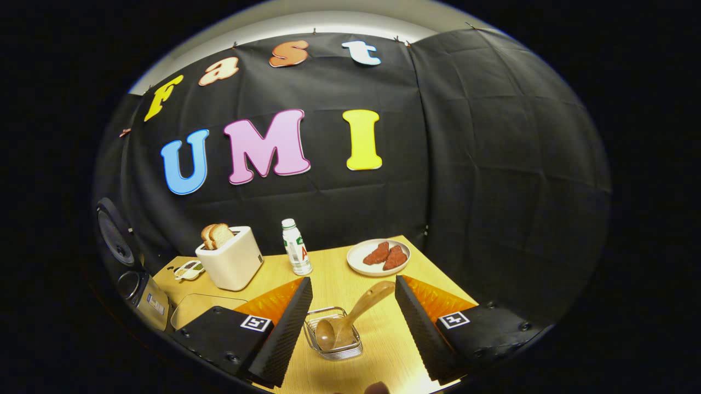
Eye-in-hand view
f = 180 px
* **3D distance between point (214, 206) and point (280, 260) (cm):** 39.9
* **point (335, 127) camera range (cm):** 68.6
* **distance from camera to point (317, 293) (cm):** 40.4
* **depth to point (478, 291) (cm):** 60.6
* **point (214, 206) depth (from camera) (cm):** 59.6
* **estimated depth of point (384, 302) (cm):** 34.1
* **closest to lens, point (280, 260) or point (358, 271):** point (358, 271)
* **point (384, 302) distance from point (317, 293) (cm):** 17.8
